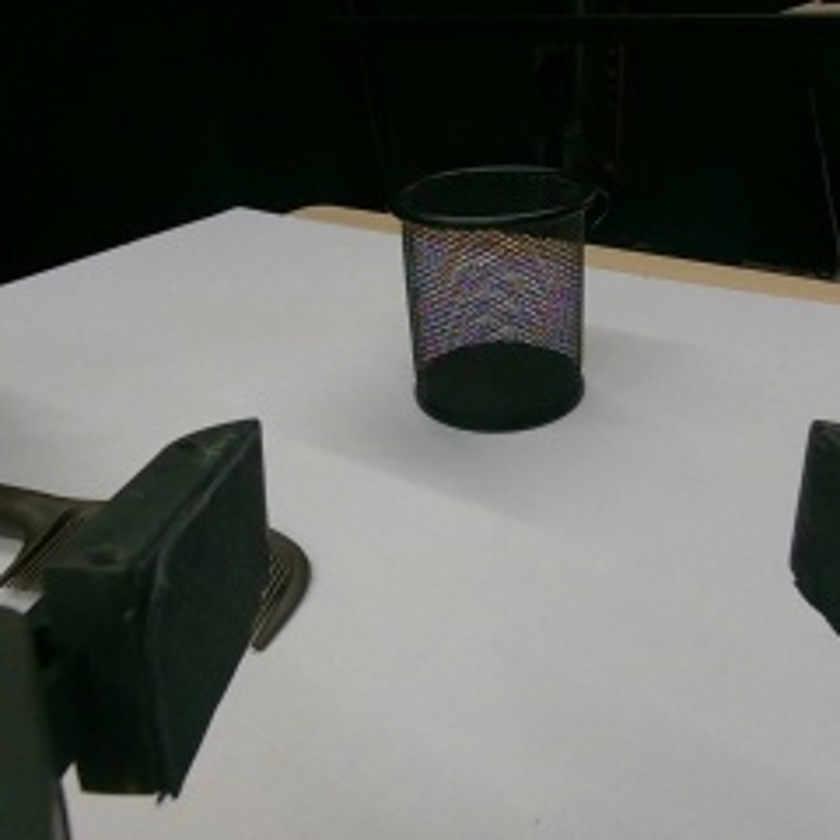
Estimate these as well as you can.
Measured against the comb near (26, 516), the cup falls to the right in the image.
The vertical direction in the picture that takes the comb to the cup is up.
